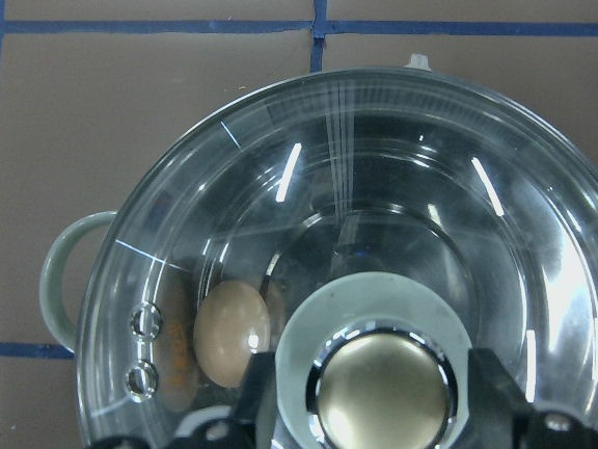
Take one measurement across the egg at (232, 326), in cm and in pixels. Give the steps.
Physical span ≈ 4.3 cm
Edges: (200, 368), (259, 294)
Span in the image = sqrt((259 - 200)^2 + (368 - 294)^2) = 95 px
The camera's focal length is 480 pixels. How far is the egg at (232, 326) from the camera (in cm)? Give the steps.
Depth = focal length * physical span / span in the image = 480 * 4.3 / 95 = 21.7 cm
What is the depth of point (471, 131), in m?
0.211
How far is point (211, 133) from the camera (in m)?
0.208
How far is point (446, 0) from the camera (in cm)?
34.5
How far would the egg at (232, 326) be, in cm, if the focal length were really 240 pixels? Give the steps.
Depth = focal length * physical span / span in the image = 240 * 4.3 / 95 = 10.9 cm
